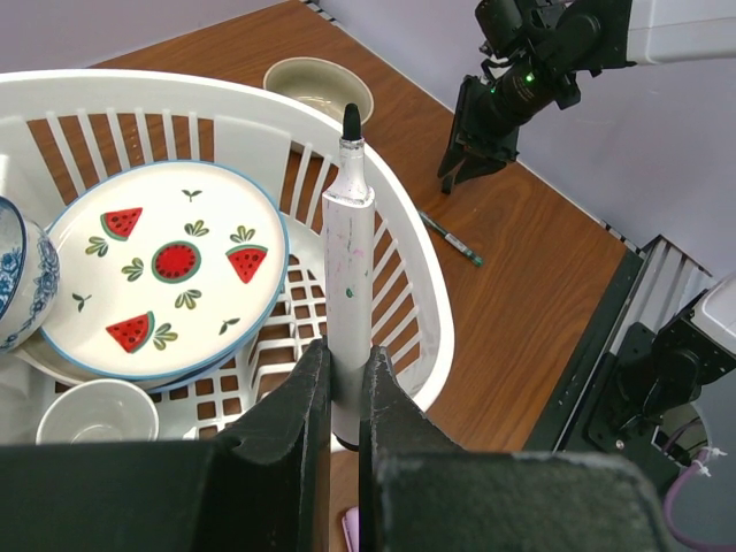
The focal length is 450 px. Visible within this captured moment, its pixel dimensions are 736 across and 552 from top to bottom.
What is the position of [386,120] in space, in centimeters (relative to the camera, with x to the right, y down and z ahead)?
(1.8, -24.2, 68.0)

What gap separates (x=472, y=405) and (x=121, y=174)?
412 mm

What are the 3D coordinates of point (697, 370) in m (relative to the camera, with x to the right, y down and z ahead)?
(0.310, 0.088, 0.426)

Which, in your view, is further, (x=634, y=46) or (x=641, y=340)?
(x=641, y=340)

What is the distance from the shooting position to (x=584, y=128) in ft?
2.25

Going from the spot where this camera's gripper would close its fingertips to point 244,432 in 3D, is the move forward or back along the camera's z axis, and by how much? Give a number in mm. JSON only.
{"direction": "back", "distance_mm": 72}

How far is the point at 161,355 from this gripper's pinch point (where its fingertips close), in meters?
0.25

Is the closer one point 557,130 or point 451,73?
point 557,130

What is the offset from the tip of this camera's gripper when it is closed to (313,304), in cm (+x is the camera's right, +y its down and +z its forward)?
(-5.8, 0.2, 33.0)

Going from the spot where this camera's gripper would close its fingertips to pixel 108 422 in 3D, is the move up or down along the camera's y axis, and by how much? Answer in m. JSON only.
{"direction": "down", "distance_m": 0.074}

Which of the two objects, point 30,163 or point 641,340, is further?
point 641,340

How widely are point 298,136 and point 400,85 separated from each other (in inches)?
15.07

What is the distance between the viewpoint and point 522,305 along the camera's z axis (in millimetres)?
568

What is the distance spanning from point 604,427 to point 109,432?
48.3 cm

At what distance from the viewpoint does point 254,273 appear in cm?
37.6

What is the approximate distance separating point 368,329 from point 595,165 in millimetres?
708

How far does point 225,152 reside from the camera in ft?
1.44

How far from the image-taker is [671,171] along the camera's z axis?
2.125 feet

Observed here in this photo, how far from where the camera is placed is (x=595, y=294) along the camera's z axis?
2.017ft

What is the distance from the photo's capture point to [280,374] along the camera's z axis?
41.6 centimetres

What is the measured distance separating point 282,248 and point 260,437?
12.55 inches

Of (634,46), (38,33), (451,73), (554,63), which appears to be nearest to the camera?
(634,46)

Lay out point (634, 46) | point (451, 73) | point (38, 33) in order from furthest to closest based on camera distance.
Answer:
point (451, 73)
point (38, 33)
point (634, 46)

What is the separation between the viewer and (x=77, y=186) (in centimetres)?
41.8

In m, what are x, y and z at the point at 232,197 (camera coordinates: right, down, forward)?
(-0.130, -0.075, 0.407)

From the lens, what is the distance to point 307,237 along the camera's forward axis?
1.653 feet

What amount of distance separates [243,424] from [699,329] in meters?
0.47
